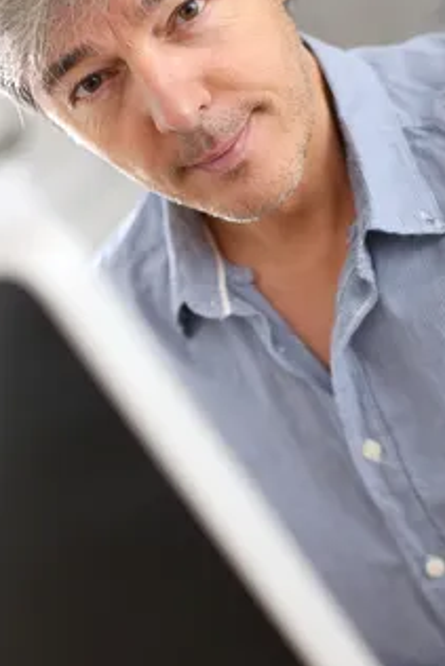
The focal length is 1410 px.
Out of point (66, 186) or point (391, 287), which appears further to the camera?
point (66, 186)

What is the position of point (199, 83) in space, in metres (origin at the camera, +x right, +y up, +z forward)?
(-0.02, 0.22, 1.24)

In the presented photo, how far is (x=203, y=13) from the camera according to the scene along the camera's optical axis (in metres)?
1.23

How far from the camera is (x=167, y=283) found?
1.49 m

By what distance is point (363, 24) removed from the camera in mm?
2653

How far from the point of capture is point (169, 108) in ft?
4.03

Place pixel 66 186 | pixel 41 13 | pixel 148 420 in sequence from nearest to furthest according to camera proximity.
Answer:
pixel 148 420, pixel 41 13, pixel 66 186

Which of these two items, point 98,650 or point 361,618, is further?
point 361,618

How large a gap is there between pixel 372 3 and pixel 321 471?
1.48m

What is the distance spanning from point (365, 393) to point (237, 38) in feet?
1.12

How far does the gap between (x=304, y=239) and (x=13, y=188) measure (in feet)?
5.76

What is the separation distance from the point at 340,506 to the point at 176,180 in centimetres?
35

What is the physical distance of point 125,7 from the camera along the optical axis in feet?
3.93

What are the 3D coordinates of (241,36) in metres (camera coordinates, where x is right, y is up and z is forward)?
(0.02, 0.26, 1.25)

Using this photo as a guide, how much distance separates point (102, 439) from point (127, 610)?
0.06 metres

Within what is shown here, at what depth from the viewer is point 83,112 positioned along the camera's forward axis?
1.31 metres

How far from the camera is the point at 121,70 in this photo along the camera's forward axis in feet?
4.10

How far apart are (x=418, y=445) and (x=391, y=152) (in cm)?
27

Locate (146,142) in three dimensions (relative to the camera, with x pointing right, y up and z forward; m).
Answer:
(-0.07, 0.17, 1.29)

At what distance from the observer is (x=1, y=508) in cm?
45

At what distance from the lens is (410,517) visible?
4.26 feet

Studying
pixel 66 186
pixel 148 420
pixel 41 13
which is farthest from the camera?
pixel 66 186

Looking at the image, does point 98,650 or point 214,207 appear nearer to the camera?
point 98,650
